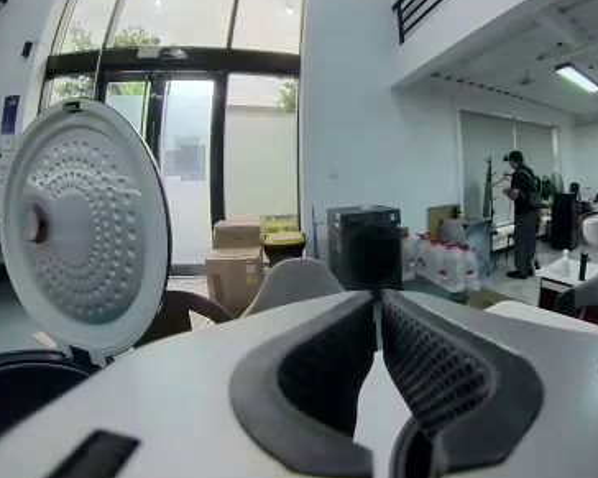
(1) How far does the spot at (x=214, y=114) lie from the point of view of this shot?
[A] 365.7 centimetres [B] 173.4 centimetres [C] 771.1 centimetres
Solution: A
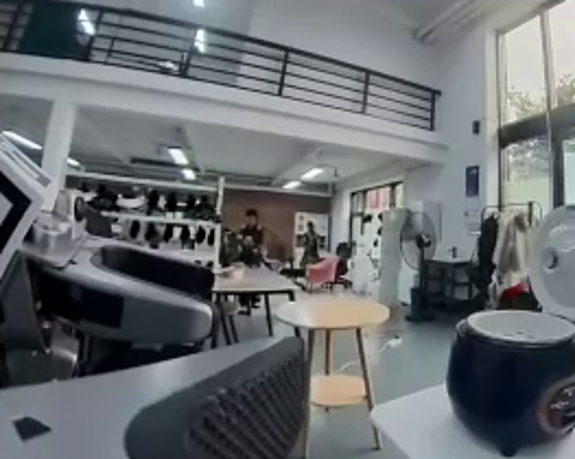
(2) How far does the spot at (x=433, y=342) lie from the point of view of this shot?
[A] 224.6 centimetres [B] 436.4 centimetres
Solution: B
